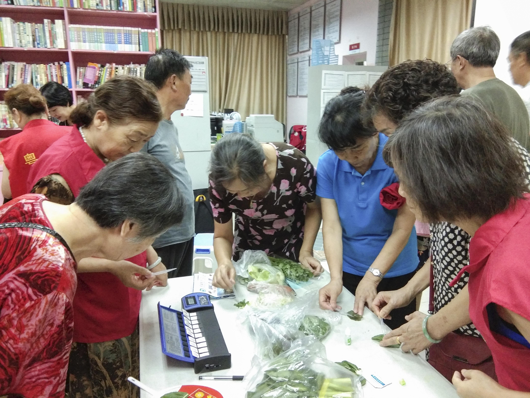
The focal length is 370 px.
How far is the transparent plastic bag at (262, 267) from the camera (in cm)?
153.4
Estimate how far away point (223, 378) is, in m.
0.995
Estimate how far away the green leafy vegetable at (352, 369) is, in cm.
102.2
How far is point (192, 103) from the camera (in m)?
4.031
